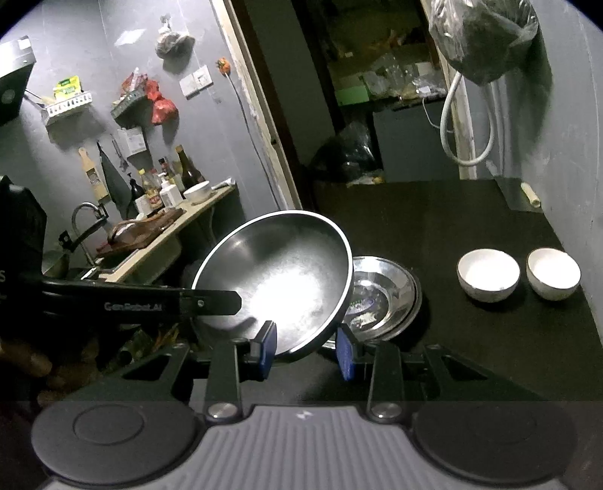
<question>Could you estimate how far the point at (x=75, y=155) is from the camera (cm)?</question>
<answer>The point at (x=75, y=155) sits about 91.4 cm away.</answer>
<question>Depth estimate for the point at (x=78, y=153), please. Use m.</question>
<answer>0.930 m.</answer>
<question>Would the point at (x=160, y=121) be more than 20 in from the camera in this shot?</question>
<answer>yes</answer>
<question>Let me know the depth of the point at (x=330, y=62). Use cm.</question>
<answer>Roughly 175.7 cm from the viewpoint.</answer>
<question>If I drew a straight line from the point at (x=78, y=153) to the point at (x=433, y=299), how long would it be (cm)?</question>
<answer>approx 148.6 cm</answer>
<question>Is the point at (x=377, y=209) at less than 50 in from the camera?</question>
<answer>yes</answer>
